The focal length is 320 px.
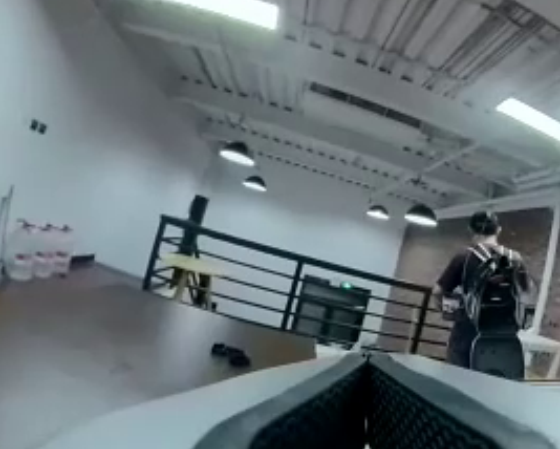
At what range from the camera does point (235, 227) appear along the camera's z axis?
5562 mm

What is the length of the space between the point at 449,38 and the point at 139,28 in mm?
3172

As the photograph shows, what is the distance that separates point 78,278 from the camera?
3.60 metres

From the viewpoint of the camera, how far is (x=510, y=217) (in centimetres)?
395.5

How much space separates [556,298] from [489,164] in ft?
6.70

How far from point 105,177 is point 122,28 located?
6.064 feet

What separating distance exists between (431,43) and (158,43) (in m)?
3.52

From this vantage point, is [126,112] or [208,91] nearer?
[126,112]

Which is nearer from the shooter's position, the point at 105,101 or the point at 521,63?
the point at 521,63

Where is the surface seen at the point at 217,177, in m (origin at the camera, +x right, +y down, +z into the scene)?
(-1.121, -0.818, 5.646)

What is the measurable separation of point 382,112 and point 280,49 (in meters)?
1.41

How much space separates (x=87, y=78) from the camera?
3071 mm

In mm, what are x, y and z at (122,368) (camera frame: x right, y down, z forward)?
(-360, 317, 679)

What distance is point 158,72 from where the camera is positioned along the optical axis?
4.28 meters

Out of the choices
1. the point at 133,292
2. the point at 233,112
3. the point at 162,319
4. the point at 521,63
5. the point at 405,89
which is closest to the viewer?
the point at 162,319

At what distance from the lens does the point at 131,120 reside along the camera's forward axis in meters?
4.16

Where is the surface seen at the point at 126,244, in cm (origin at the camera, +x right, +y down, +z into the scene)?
(-250.2, 33.9, 517.1)

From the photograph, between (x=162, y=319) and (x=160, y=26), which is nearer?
(x=162, y=319)

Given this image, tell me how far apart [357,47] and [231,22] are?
1.37 m

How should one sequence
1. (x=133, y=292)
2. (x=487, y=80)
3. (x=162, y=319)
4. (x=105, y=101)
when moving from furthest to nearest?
(x=105, y=101) → (x=487, y=80) → (x=133, y=292) → (x=162, y=319)

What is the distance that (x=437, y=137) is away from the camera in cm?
363.0

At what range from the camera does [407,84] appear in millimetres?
2924

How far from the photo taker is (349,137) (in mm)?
4731
